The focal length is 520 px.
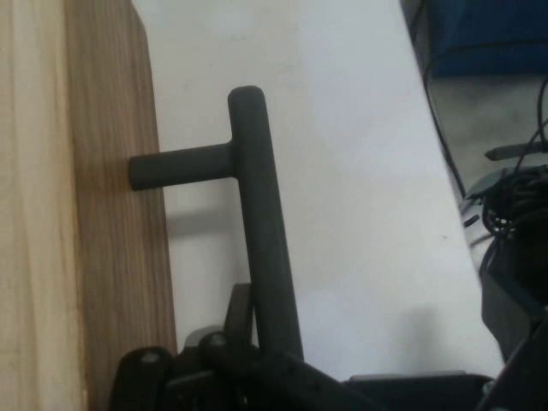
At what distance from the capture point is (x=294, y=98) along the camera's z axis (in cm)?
27.8

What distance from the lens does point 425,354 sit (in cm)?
24.3

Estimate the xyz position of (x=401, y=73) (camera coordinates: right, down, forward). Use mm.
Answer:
(67, -70, 277)

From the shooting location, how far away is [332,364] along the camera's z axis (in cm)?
24.5

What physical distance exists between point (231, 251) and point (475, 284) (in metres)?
0.119

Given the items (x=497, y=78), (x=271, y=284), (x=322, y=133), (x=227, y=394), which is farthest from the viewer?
(x=497, y=78)

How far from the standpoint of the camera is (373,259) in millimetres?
255

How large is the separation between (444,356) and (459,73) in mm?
724

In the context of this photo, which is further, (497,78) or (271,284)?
(497,78)

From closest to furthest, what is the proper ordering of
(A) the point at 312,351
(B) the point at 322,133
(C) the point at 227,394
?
1. (C) the point at 227,394
2. (A) the point at 312,351
3. (B) the point at 322,133

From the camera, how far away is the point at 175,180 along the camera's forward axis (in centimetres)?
19.8

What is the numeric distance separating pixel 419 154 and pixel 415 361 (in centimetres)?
10.2

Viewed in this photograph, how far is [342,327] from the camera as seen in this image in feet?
0.816

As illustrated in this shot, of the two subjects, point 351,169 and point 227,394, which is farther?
point 351,169

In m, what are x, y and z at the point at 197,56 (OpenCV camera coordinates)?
(-0.043, -0.083, 0.288)

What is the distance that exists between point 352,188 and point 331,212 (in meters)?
0.016

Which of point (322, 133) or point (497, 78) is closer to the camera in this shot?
point (322, 133)

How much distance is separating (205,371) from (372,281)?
0.478ft

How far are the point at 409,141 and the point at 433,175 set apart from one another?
2.1cm

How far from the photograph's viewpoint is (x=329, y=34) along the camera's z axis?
0.936 feet

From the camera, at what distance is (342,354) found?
0.806 feet

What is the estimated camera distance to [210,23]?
29.2cm

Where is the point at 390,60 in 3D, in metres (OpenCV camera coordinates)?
(0.062, -0.078, 0.279)
